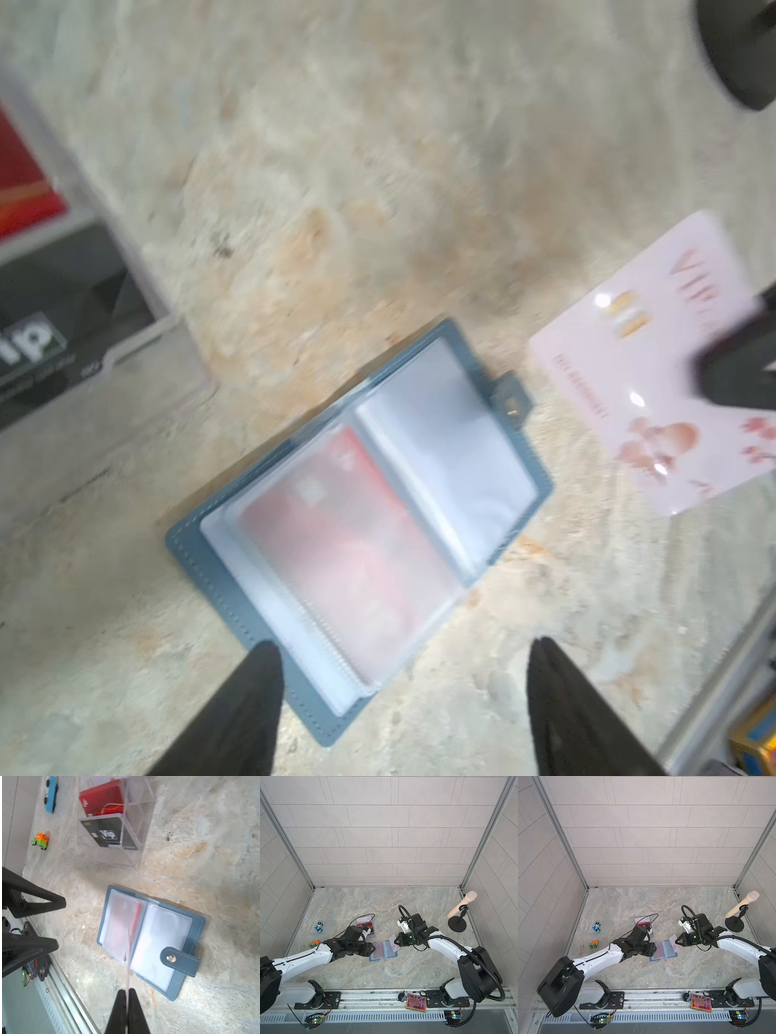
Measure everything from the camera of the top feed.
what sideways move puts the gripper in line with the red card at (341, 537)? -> 2.3 centimetres left
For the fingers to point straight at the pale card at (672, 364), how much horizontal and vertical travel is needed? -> 8.1 centimetres right, 4.2 centimetres up
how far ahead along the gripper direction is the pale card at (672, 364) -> 5.8 centimetres
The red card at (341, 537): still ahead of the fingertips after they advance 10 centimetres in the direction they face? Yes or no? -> no
